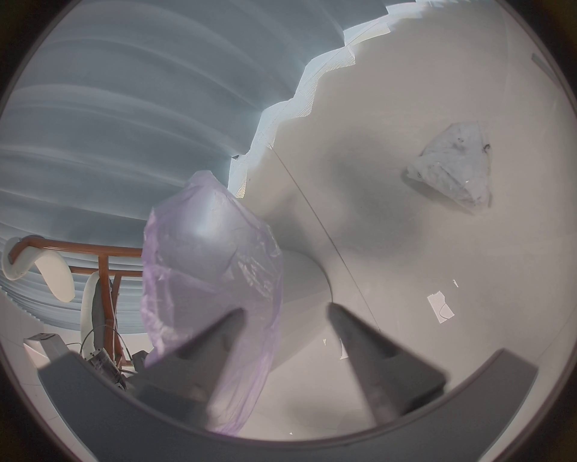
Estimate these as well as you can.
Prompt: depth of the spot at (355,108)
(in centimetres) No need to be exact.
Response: approximately 23 centimetres

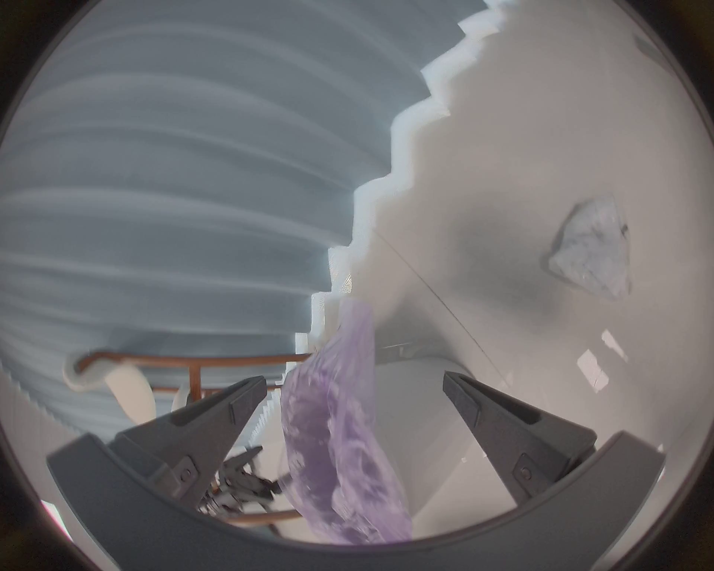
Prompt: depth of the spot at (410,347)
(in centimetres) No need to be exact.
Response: approximately 36 centimetres

